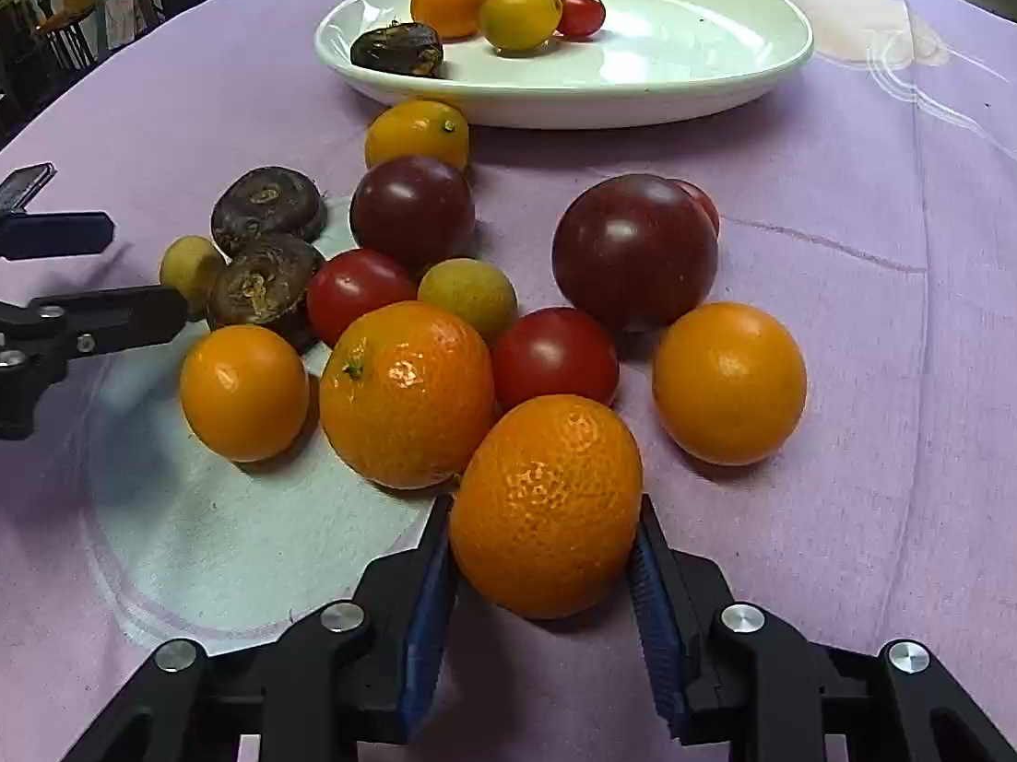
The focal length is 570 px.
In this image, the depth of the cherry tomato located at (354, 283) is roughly 5.8 inches.
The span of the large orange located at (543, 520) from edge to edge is 1.3 inches.
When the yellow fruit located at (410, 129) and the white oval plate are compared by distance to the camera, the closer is the yellow fruit.
